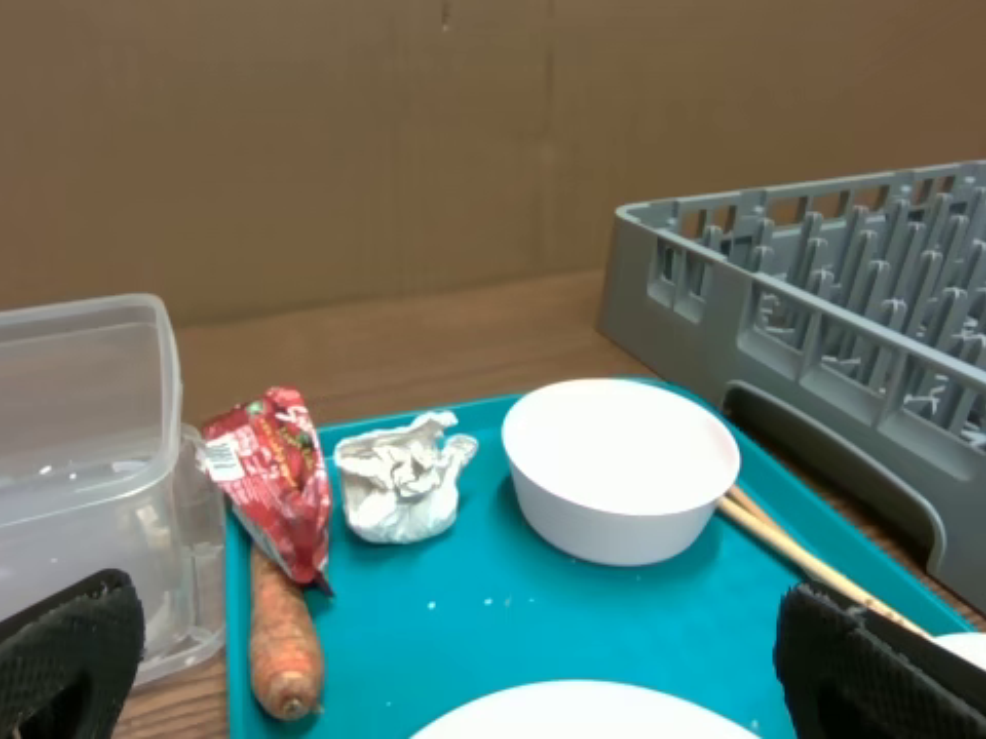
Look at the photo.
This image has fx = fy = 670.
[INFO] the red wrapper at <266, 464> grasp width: 1.8 in
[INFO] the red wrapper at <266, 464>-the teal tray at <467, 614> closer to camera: The teal tray
